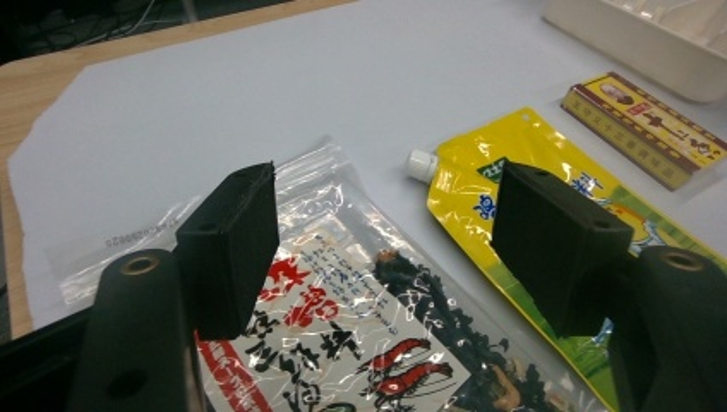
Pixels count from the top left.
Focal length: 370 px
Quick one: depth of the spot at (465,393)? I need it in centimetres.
Somewhere near 17.2 centimetres.
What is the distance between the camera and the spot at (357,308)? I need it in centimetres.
About 19.8 centimetres.
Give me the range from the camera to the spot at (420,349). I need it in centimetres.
The depth is 18.4 centimetres.
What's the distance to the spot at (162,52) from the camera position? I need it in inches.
It's roughly 14.8 inches from the lens.
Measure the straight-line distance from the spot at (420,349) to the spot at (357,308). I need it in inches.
Just about 1.5 inches.
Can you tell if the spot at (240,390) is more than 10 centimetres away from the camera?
yep
